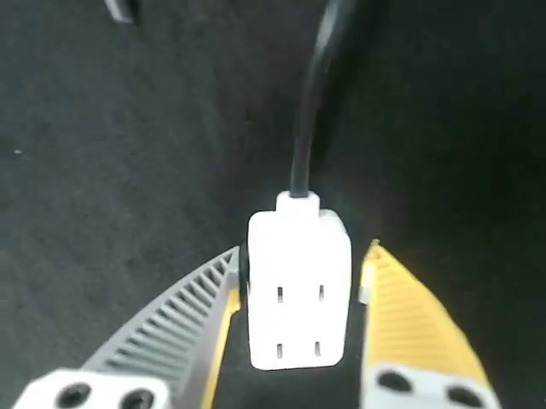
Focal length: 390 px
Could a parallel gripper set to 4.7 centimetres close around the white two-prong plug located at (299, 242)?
yes
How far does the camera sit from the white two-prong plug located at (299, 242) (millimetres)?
It's about 114 millimetres away.
